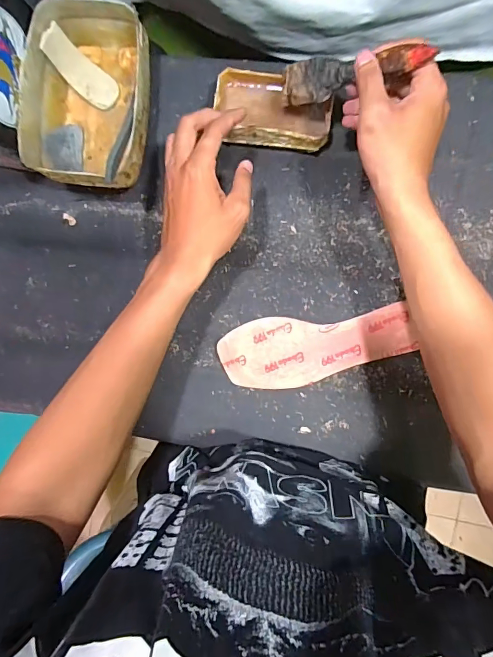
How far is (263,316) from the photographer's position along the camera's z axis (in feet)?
1.607

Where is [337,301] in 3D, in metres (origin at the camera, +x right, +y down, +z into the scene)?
(0.107, -0.032, 0.484)

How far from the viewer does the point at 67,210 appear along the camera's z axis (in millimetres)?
545

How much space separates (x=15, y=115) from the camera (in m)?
0.432

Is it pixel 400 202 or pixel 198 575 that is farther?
pixel 400 202

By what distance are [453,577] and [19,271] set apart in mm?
554

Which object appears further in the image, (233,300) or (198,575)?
(233,300)

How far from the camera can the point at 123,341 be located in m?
0.350

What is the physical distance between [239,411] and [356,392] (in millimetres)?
141

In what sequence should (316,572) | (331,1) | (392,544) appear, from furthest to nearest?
(331,1), (392,544), (316,572)

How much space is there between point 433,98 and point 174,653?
40.9cm

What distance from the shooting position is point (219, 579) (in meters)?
0.239

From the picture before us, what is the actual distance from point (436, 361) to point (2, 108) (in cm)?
48.3

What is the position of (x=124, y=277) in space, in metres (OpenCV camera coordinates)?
(-0.151, -0.064, 0.510)

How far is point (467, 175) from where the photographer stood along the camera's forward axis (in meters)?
0.469

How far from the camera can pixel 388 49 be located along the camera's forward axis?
1.144ft

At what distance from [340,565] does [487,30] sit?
80.2 centimetres

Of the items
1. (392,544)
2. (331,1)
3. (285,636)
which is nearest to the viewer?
(285,636)

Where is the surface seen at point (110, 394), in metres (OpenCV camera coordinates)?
(-0.113, 0.055, 0.344)

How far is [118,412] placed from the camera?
348 mm

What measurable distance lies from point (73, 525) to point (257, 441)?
21.1cm

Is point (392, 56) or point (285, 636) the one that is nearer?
point (285, 636)

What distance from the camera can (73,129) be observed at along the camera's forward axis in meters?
0.491
